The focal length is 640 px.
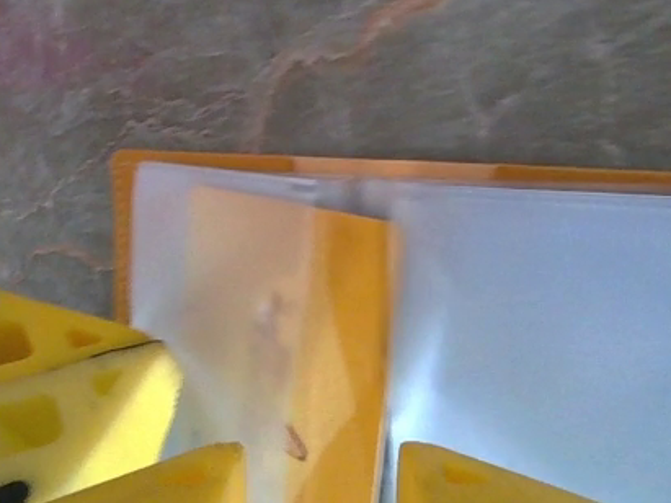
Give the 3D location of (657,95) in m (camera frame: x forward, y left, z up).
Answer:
(0.091, -0.046, 0.022)

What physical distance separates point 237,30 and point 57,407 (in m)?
0.09

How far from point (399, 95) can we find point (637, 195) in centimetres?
4.5

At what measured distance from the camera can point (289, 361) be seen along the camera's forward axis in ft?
0.43

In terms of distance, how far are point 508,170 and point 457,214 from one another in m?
0.01

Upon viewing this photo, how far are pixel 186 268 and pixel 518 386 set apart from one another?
0.08 metres

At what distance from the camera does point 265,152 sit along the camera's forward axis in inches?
5.42

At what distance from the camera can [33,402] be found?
0.353ft

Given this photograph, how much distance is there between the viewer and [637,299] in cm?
9.0

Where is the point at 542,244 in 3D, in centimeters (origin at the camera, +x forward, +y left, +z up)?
(9.9, -3.2, 0.1)

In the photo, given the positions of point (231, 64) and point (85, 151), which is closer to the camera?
point (231, 64)

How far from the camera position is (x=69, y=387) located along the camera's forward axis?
4.35 inches

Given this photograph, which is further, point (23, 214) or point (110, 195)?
point (23, 214)

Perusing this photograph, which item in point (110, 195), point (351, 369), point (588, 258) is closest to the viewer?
point (588, 258)

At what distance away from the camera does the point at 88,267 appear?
185 mm

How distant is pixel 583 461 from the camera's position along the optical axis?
9.7cm

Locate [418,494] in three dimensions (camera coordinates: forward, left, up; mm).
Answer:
(77, -10, -29)

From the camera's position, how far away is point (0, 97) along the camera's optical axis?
20.5 centimetres

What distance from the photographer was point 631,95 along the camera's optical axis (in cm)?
9.3

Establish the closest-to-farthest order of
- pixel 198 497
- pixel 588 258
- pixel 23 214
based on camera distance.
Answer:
pixel 198 497 → pixel 588 258 → pixel 23 214

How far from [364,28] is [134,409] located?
82 mm

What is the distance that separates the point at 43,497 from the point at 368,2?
0.10 metres

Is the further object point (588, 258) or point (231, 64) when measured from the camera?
point (231, 64)
